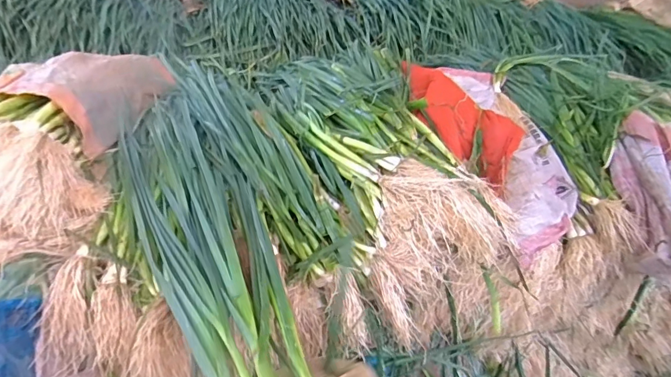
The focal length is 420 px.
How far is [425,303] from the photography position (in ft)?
2.062

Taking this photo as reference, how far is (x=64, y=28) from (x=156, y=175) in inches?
37.33

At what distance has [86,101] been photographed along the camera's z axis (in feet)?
2.621

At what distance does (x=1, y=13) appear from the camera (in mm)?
1271

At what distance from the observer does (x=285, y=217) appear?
669 mm

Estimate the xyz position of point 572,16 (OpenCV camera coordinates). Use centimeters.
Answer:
(106.5, -77.6, 183.3)

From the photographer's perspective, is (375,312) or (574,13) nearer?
(375,312)

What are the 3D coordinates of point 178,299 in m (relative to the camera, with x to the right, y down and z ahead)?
(-0.198, 0.141, 0.545)

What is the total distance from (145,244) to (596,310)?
899mm

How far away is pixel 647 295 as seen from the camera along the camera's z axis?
3.133ft

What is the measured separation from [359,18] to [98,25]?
0.877m

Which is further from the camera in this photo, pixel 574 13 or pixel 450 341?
pixel 574 13

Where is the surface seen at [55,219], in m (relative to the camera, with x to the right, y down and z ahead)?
(-0.420, 0.047, 0.654)

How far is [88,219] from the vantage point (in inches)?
26.82

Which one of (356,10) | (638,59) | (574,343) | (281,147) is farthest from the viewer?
(638,59)

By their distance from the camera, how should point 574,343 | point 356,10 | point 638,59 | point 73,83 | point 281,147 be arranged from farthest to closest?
1. point 638,59
2. point 356,10
3. point 574,343
4. point 73,83
5. point 281,147

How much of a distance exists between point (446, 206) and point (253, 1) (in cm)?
128.9

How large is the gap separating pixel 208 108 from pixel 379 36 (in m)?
0.908

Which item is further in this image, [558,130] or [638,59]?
[638,59]

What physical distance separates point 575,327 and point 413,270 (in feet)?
1.828

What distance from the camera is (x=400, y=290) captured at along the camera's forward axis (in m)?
0.626

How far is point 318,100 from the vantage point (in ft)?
2.720

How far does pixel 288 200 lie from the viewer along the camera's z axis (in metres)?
0.683
